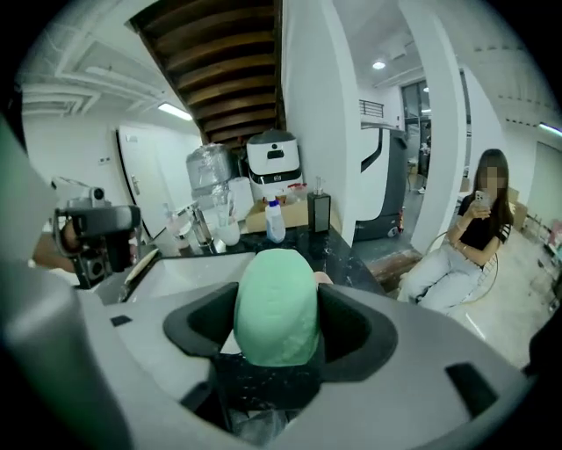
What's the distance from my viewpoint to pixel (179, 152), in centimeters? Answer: 275.7
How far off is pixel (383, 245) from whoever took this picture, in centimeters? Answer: 109.8
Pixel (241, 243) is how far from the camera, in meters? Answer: 0.466
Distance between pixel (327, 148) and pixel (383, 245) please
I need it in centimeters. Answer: 104.5
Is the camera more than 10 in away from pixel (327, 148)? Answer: Yes
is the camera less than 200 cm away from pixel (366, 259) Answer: Yes
